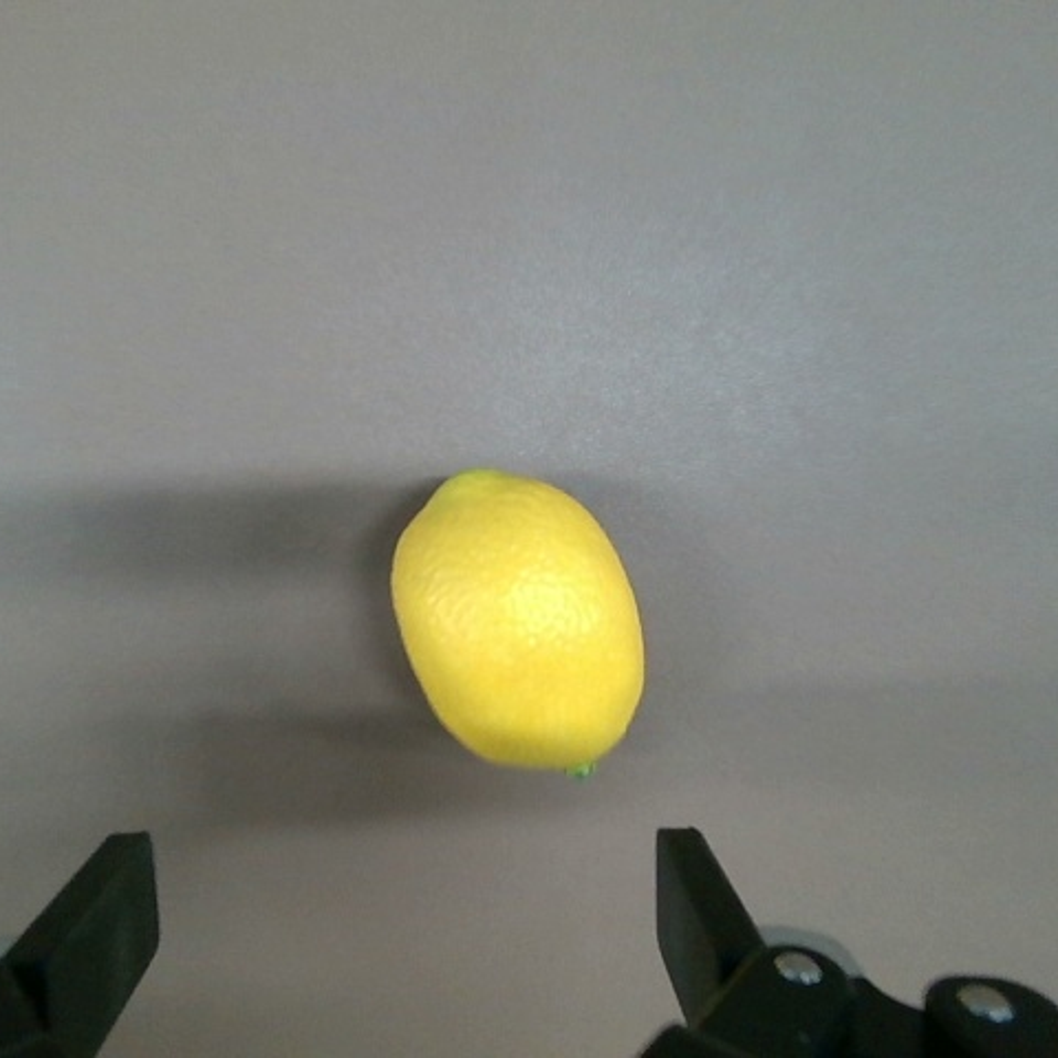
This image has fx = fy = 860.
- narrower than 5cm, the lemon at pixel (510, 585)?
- no
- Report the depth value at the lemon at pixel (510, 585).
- Looks like 21.3cm.
